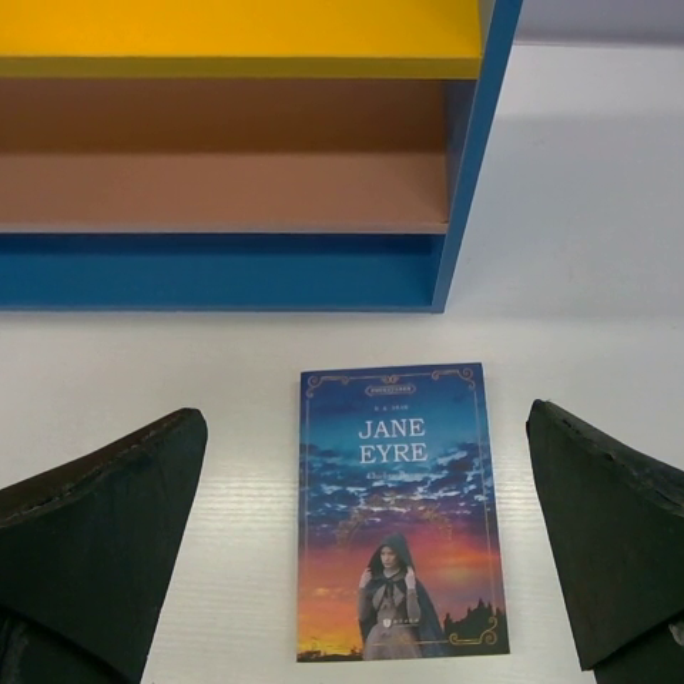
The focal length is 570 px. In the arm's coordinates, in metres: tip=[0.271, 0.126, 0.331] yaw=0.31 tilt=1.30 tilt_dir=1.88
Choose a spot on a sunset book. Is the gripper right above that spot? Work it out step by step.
Sunset book: pixel (399, 533)
Going straight down, the gripper lands at: (382, 533)
Offset right in the image ≈ 0.013 m
Offset up in the image ≈ 0.000 m
Image right, in the arm's axes = (cos(yaw), sin(yaw)) = (cos(0.31), sin(0.31)) = (0.952, 0.305)
Image up, in the arm's axes = (-sin(yaw), cos(yaw)) = (-0.305, 0.952)
Move = offset right × image right + offset up × image up = 0.013 × (0.952, 0.305) + 0.000 × (-0.305, 0.952) = (0.012, 0.004) m
New position = tip + move = (0.271, 0.126) + (0.012, 0.004) = (0.283, 0.130) m
Distance to move = √(0.012² + 0.004²) = 0.013 m
Lined up (within 0.02 m)? 0.013 < 0.02, so yes
